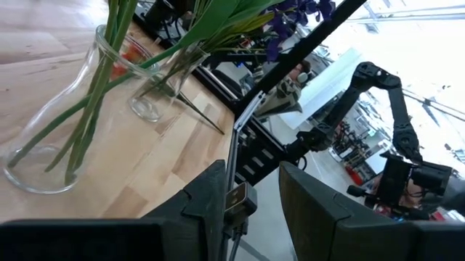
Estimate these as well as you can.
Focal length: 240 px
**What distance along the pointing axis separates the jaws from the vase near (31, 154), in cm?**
7.1 centimeters

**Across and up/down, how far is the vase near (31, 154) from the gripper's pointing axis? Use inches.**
left by 6.7 inches, down by 1.0 inches

